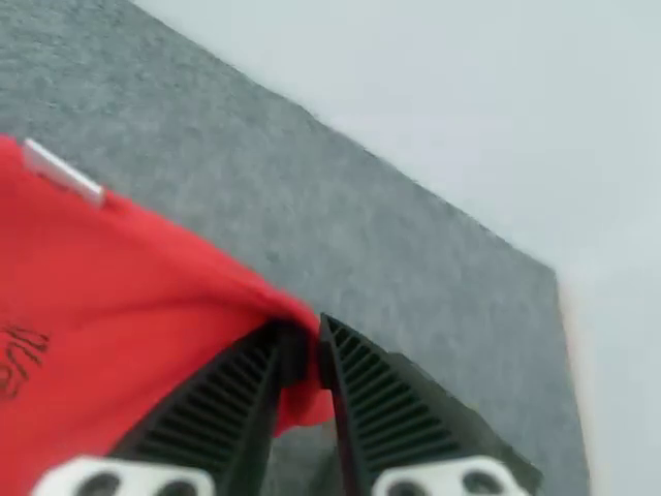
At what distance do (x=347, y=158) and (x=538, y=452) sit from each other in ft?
1.087

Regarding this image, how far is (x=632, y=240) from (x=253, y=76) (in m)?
0.439

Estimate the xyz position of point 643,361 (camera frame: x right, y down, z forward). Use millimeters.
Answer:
(313, 116, 482)

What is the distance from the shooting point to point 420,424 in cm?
8.9

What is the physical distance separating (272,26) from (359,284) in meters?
0.235

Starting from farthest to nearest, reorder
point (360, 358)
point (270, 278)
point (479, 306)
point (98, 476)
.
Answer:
point (479, 306) > point (270, 278) > point (360, 358) > point (98, 476)

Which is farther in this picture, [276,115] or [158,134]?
[276,115]

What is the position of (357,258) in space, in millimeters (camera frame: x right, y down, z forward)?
(15, 9, 411)

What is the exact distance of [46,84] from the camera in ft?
1.036

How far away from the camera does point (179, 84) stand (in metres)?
0.383

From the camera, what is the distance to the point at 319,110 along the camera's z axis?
463 mm

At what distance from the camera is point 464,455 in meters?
0.081

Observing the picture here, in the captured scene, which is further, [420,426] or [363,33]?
[363,33]

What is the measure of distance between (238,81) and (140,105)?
0.102 m

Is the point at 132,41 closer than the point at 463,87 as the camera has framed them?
Yes

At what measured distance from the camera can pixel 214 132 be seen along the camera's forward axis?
0.381 meters

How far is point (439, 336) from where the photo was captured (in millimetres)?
426

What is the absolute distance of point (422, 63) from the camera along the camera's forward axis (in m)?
0.409

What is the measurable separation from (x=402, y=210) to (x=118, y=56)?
28.5cm

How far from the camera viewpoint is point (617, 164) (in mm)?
451

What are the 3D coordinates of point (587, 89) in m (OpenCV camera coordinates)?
(0.210, -0.135, 0.398)

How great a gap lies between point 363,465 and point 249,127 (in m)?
0.366

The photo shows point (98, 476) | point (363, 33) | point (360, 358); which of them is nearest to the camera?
point (98, 476)
